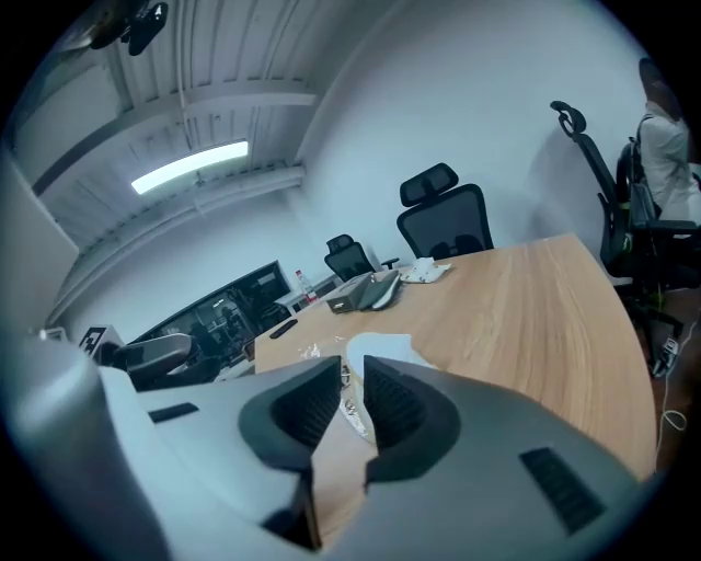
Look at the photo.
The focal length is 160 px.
Prompt: how far away is point 347,407 from the camera in this shot
Response: 0.22m.

Prompt: Point 369,232 from point 347,407, distance?
Response: 1.96m.

Prompt: Camera distance of point 248,186?
Response: 2.00m.

Prompt: how far point 337,155 from point 414,342
Response: 2.19m.

